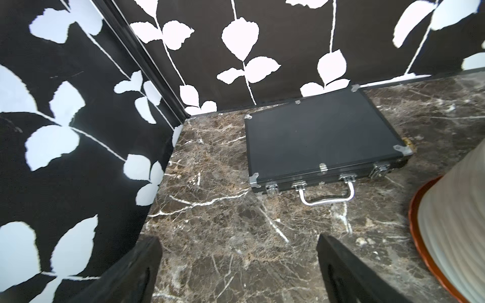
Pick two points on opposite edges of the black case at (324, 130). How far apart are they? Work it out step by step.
True size ≈ 20.8 cm
Opposite edges: (319, 95), (333, 181)
Size in pixels = √((333 - 319)² + (181 - 95)²) = 87 px
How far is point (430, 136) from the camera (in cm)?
36.0
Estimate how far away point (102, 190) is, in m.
0.394
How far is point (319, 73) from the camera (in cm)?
50.3
